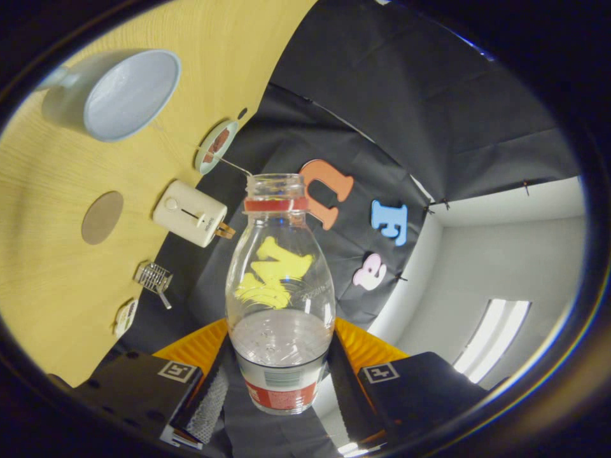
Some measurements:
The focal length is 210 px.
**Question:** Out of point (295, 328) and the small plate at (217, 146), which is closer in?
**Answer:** Point (295, 328).

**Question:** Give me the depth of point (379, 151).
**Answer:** Approx. 1161 millimetres.

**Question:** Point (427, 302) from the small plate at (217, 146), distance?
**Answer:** Approx. 2072 millimetres.

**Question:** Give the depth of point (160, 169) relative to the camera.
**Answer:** Approx. 365 millimetres.

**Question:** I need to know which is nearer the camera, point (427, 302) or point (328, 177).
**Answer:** Point (328, 177).

